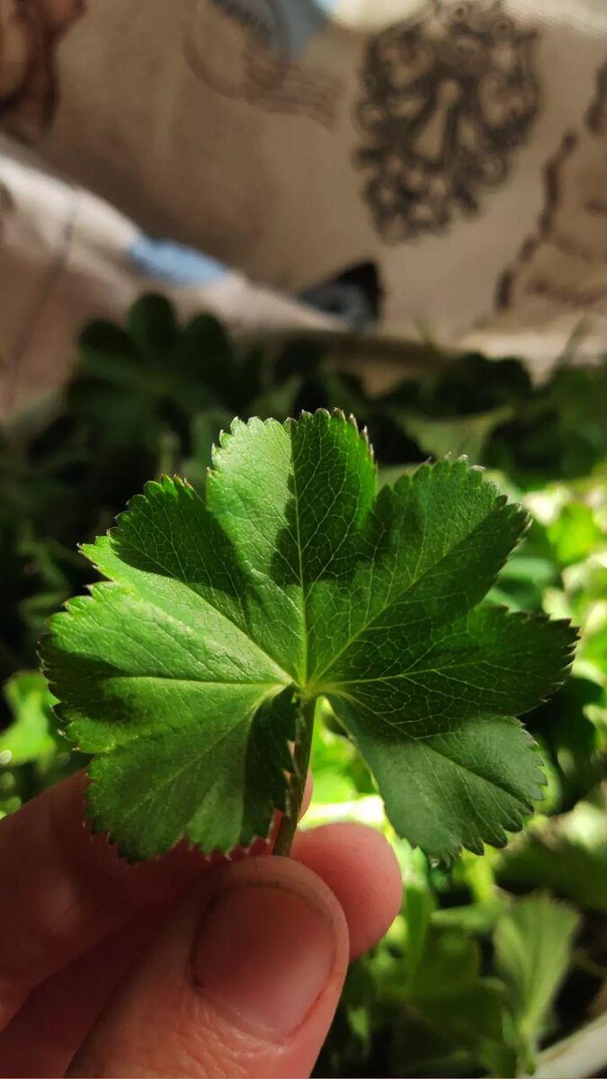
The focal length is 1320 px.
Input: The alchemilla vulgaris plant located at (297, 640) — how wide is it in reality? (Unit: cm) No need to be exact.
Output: 6 centimeters
